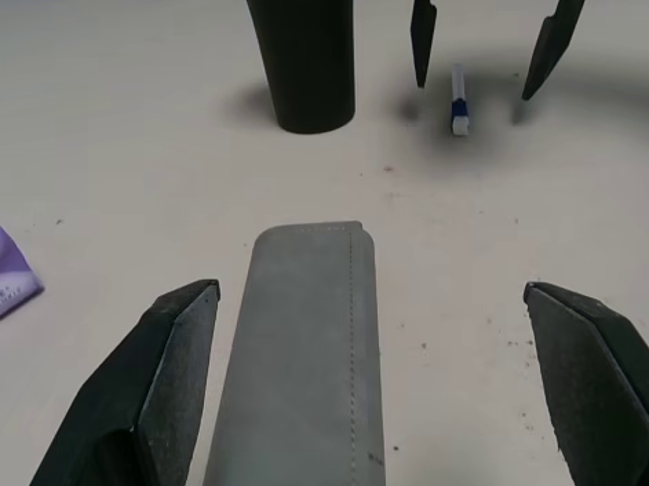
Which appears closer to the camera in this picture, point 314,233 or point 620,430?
point 620,430

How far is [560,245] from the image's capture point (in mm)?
267

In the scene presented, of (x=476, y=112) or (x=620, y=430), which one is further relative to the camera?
(x=476, y=112)

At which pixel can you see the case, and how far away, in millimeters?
[305, 361], 196 millimeters

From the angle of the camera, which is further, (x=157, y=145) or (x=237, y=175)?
(x=157, y=145)

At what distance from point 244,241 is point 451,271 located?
11.3cm

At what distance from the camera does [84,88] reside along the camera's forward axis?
1.717 ft

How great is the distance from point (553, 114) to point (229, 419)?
308mm

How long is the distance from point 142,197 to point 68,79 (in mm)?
284

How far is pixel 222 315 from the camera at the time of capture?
256mm

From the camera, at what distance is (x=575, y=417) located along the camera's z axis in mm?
95

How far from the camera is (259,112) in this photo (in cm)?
43.3

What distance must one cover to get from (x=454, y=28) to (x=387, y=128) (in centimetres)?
21.8

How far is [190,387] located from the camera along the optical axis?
100 mm

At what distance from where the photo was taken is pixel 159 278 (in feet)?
0.931

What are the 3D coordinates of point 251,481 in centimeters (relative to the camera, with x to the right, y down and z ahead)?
(-2.2, 7.2, 16.3)

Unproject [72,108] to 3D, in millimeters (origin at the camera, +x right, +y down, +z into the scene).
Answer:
(-228, -122, 486)

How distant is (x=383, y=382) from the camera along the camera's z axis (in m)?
0.216
